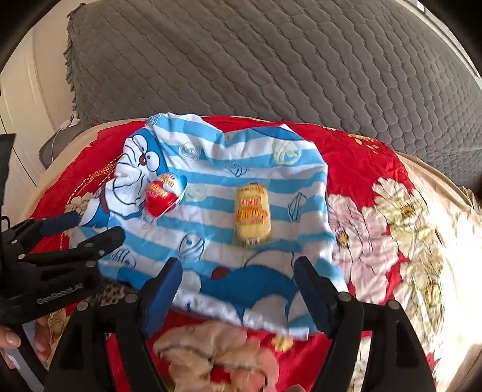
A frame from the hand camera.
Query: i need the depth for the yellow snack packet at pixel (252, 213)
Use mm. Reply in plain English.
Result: The camera is separated from the yellow snack packet at pixel (252, 213) by 207 millimeters.
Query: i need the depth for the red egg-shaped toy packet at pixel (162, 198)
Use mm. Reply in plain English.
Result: The camera is separated from the red egg-shaped toy packet at pixel (162, 198) by 215 millimeters.
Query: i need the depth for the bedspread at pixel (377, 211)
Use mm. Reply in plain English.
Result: The camera is separated from the bedspread at pixel (377, 211) by 223 millimeters.
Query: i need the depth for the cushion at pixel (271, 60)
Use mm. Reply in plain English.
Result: The camera is separated from the cushion at pixel (271, 60) by 340 millimeters.
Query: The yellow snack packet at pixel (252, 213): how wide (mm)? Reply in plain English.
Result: To grasp the yellow snack packet at pixel (252, 213), the gripper must open about 38 millimeters.
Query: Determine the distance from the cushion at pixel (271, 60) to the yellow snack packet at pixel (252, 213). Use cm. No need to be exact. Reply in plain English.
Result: The distance from the cushion at pixel (271, 60) to the yellow snack packet at pixel (252, 213) is 40 centimeters.
